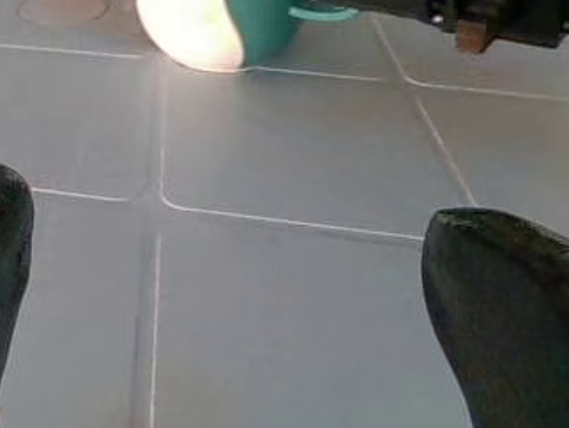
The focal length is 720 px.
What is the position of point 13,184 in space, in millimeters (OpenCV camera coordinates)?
(-36, -4, 92)

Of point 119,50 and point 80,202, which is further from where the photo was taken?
point 119,50

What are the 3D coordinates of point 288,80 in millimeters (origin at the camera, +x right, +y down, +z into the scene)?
(1, -59, 316)

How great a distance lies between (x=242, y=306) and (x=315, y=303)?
0.021 metres

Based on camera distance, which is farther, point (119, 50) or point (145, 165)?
point (119, 50)

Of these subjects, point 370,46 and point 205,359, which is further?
point 370,46

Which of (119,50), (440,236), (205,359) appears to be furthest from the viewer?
(119,50)

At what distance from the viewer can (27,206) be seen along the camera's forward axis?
0.319 feet

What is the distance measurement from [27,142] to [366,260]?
133mm

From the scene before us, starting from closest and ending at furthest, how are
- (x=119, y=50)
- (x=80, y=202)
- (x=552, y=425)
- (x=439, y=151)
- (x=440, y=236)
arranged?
(x=552, y=425)
(x=440, y=236)
(x=80, y=202)
(x=439, y=151)
(x=119, y=50)

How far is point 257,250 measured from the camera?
225 millimetres

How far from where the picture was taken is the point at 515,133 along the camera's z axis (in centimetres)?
29.8

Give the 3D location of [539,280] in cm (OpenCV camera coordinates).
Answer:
(2.7, 0.7, 8.2)

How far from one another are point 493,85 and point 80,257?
20.4 centimetres

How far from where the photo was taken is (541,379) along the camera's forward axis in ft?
0.260

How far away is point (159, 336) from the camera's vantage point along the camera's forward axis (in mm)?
193

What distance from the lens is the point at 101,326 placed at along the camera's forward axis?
0.193 meters

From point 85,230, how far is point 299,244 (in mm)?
68

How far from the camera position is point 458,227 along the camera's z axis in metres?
0.101

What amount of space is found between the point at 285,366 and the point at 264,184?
0.081m

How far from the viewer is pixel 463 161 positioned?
10.91 inches

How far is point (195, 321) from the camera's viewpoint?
0.199 meters

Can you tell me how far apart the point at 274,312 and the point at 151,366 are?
0.039m
